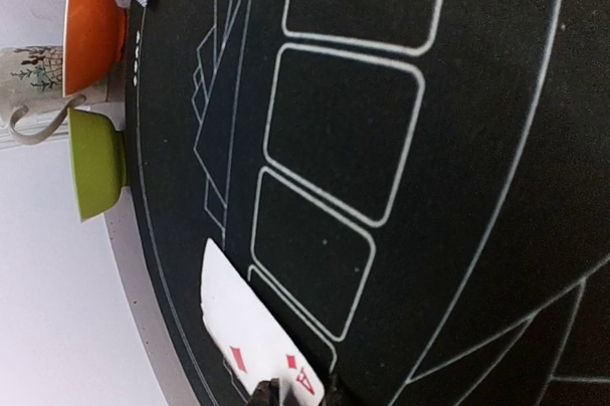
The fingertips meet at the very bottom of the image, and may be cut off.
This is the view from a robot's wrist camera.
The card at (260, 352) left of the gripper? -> Yes.
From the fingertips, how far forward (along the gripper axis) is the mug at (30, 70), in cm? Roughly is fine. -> 25 cm.
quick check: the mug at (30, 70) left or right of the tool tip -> Left.
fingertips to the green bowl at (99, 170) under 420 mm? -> Yes.
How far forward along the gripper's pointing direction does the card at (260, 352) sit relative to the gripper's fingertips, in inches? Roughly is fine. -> 1 in.
